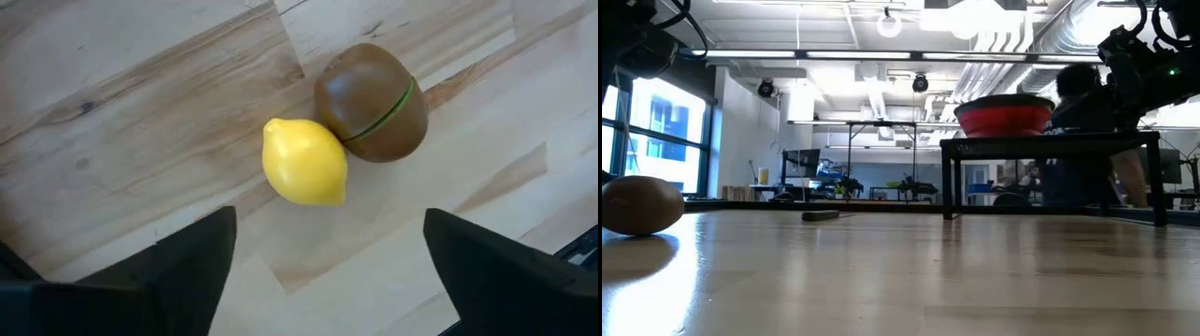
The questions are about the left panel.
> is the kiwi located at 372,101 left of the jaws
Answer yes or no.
No
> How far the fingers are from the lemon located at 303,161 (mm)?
44 millimetres
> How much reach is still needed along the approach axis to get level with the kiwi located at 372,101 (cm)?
5.2 centimetres
